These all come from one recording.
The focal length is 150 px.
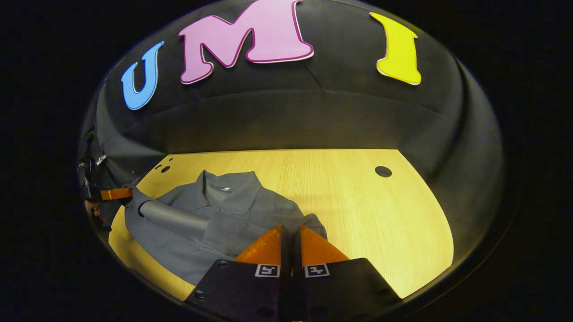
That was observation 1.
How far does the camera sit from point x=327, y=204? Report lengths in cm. 27.8
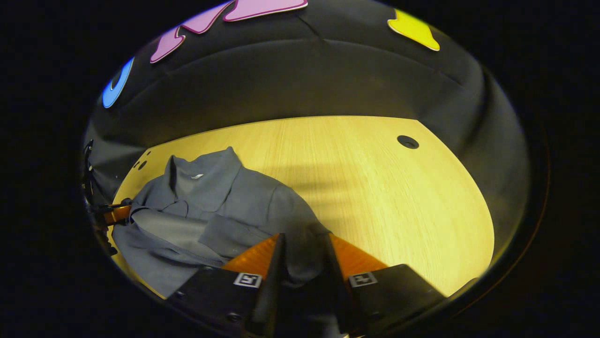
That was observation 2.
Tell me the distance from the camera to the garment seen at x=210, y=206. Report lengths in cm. 18.6
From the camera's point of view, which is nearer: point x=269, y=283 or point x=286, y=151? point x=269, y=283
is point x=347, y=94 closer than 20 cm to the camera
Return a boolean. False
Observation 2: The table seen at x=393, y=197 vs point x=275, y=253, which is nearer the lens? point x=275, y=253
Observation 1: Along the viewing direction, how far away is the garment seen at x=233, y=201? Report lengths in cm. 27.9
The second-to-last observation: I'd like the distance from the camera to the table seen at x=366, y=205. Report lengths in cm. 25.5
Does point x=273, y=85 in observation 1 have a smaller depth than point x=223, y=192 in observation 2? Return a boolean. False
